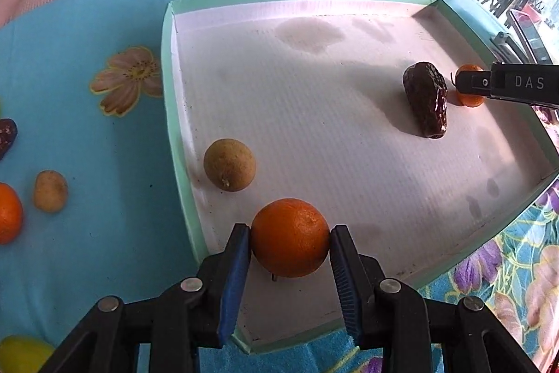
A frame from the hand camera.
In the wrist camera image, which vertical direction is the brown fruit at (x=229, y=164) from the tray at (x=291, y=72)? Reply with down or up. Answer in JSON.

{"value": "down"}

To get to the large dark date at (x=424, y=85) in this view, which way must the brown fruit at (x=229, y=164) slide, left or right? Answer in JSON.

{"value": "right"}

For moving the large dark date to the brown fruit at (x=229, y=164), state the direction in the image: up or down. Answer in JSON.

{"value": "down"}

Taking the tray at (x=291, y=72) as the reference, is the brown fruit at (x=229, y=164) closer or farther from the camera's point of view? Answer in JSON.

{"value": "closer"}

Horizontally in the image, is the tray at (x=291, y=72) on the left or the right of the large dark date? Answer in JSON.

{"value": "left"}

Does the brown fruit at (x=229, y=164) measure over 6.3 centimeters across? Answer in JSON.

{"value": false}

